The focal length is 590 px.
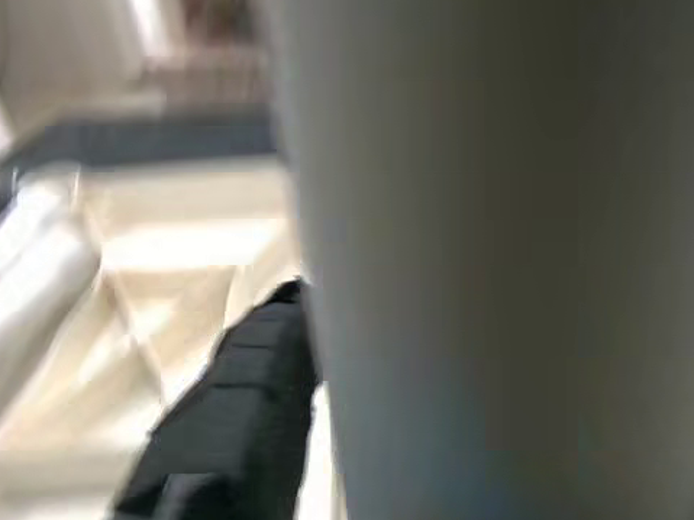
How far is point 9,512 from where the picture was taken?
314 mm

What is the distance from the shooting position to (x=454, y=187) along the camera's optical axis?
0.159 feet

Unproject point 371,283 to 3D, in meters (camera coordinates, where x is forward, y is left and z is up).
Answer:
(0.058, -0.002, -0.002)

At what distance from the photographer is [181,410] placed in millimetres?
72

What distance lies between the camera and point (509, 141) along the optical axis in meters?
0.04

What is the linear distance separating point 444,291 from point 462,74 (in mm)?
19

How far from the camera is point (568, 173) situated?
0.04 m

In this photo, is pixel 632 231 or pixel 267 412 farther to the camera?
pixel 267 412

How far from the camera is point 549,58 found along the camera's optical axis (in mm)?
43

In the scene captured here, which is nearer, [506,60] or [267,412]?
[506,60]

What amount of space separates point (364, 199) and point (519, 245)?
0.01m

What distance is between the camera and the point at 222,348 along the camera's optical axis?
0.280ft

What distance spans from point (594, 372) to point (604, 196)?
0.68 inches

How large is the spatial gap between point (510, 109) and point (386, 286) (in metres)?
0.02

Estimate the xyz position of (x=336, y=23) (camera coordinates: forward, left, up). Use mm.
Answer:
(47, 1, 19)

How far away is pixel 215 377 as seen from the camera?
0.08m

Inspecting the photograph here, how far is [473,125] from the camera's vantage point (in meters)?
0.05

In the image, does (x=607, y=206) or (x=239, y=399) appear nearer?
(x=607, y=206)

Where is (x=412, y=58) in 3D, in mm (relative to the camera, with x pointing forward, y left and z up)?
(45, -5, 16)
